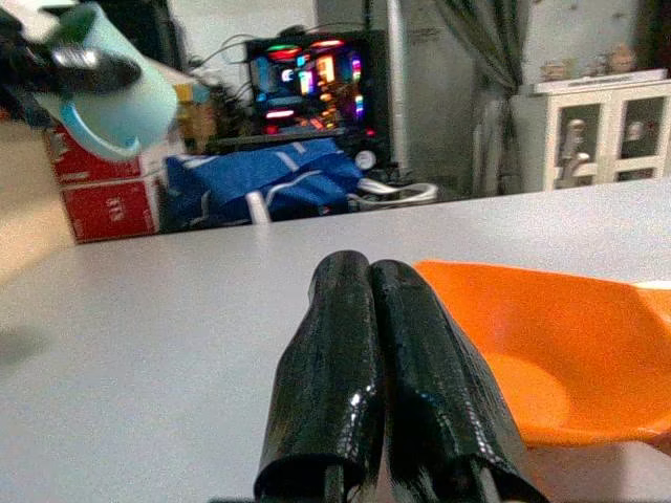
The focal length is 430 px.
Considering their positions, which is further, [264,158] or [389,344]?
[264,158]

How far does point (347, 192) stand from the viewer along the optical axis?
839 mm

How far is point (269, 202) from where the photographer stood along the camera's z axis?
2.511 feet

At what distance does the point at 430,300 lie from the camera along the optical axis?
7.5 cm

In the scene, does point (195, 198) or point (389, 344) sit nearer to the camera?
point (389, 344)

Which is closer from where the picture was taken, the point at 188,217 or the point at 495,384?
the point at 495,384

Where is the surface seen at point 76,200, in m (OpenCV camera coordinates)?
(-0.464, -0.085, 0.758)

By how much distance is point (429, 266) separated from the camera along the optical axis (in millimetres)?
336

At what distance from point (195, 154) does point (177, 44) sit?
0.257 metres

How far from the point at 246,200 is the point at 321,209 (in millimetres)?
143

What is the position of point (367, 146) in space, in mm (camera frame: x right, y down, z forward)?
(80, -252, 1049)

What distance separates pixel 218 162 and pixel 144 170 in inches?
5.31

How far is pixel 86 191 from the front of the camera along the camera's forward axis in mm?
756

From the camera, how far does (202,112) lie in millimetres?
1095

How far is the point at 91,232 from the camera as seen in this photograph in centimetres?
77.5

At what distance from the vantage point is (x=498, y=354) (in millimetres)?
303

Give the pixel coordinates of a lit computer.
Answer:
(309, 79)

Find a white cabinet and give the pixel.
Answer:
[587, 126]

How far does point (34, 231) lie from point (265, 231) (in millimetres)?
361
